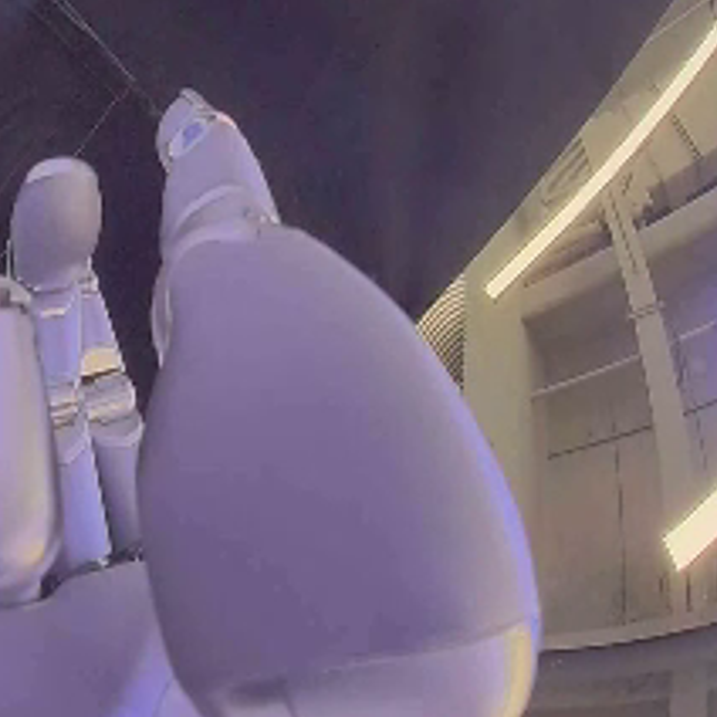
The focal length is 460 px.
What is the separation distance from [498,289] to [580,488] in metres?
1.00

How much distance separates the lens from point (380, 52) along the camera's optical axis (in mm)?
986

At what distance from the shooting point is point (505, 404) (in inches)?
94.65

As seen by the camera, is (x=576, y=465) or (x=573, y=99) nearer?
(x=573, y=99)

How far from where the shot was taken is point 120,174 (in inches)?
29.66

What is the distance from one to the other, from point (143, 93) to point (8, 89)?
303 millimetres

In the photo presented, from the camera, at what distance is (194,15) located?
80.1 cm

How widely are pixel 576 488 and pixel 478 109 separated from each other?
6.479ft

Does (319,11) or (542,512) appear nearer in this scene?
(319,11)

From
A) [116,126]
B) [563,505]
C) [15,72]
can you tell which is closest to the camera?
[15,72]

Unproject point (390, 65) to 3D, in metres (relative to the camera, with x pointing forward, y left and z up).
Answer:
(1.011, -0.105, 0.543)

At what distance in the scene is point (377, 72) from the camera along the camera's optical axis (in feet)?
3.31

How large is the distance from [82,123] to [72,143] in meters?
0.04

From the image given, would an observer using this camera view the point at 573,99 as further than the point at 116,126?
Yes

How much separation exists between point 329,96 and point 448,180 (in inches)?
15.60

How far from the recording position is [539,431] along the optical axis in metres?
2.76

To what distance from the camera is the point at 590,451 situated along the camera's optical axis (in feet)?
8.42

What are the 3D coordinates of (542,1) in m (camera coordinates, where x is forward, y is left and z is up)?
(1.025, -0.527, 0.686)

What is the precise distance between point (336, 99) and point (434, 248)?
482mm

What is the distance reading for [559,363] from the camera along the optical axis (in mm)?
2877

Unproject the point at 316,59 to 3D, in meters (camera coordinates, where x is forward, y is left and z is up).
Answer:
(0.948, 0.068, 0.538)

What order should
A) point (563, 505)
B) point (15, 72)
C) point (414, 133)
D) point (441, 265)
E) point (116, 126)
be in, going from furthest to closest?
1. point (563, 505)
2. point (441, 265)
3. point (414, 133)
4. point (116, 126)
5. point (15, 72)

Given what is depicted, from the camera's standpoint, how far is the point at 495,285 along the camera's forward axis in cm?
248.5
